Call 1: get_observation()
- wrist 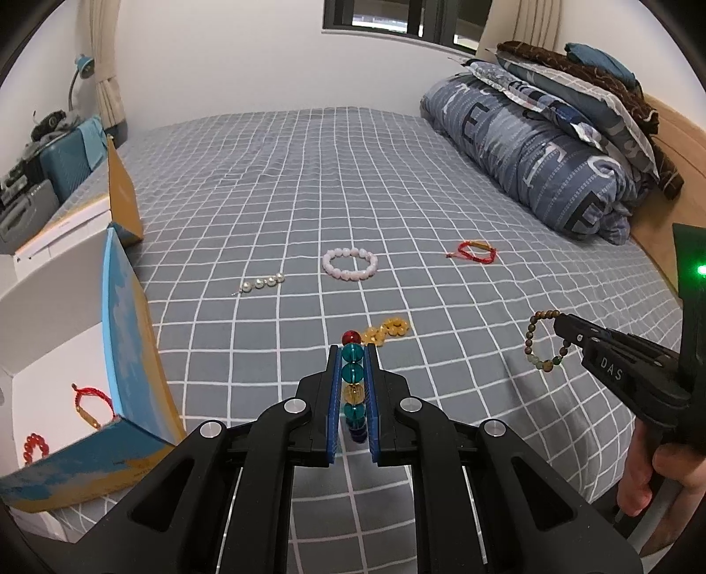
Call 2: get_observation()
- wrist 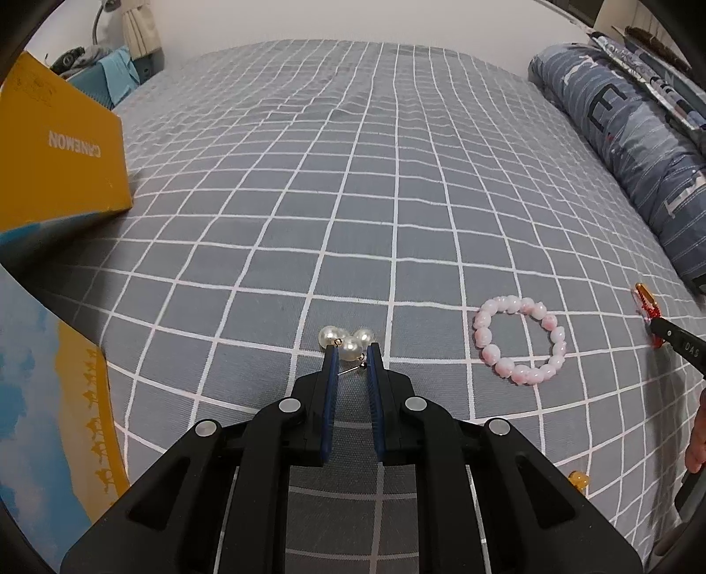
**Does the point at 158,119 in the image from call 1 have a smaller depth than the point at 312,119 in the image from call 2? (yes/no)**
no

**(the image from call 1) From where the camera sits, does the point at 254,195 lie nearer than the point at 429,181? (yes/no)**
yes

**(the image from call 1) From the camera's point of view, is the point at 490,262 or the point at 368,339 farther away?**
the point at 490,262

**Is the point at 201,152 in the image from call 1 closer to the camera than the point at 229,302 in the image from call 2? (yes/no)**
no

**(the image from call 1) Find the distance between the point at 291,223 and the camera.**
43.9 centimetres

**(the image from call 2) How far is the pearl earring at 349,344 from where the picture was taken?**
13.5 centimetres

